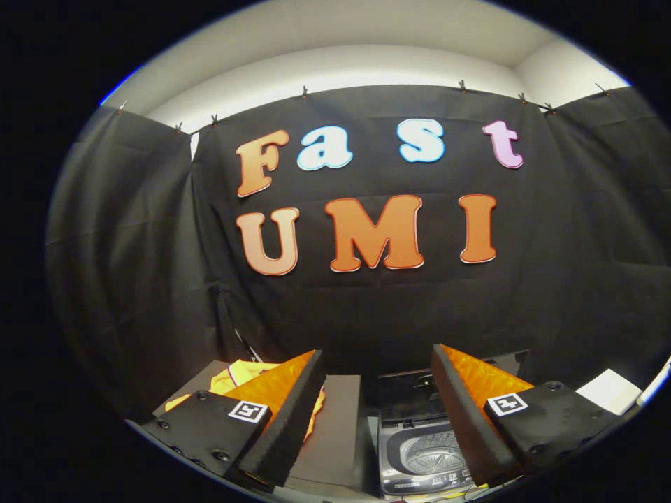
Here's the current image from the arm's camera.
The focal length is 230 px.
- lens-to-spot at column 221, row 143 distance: 939 mm
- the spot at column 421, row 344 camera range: 874 mm
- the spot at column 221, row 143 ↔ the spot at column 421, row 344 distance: 1513 mm
